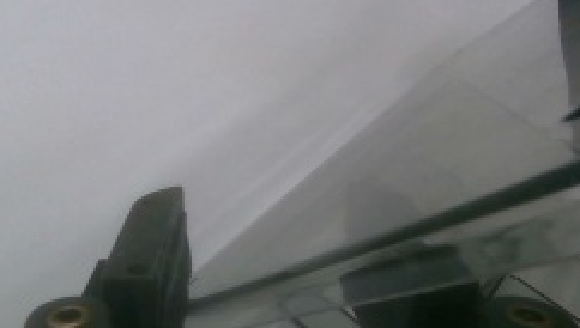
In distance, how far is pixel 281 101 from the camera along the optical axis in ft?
0.91

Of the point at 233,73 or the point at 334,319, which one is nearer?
the point at 334,319

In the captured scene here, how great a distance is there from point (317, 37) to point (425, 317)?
0.27 meters

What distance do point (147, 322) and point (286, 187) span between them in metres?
0.17

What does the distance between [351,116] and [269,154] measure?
0.06 meters

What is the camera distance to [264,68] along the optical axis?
292 millimetres

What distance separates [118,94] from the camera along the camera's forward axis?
0.25 metres

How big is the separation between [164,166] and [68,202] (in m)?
0.04

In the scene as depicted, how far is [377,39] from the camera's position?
340 mm

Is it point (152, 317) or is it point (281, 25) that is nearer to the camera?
point (152, 317)

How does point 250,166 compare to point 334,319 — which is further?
point 250,166

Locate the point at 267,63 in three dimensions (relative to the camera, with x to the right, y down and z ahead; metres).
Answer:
(-0.014, -0.056, 0.296)

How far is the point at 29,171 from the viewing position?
0.21 meters

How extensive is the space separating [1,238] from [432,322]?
0.551 ft

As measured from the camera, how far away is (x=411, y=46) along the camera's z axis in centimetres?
34.4

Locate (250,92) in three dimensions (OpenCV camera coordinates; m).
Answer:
(-0.021, -0.037, 0.275)

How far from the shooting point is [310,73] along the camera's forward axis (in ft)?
0.98

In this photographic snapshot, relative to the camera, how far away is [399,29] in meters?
0.35

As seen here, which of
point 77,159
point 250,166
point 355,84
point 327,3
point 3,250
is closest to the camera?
point 3,250

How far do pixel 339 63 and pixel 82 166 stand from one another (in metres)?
0.16

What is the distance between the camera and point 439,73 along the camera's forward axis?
32.6 cm

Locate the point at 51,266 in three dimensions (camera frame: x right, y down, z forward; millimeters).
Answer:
(-88, 38, 180)

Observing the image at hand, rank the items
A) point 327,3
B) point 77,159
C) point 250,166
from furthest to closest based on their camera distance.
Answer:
point 327,3 → point 250,166 → point 77,159
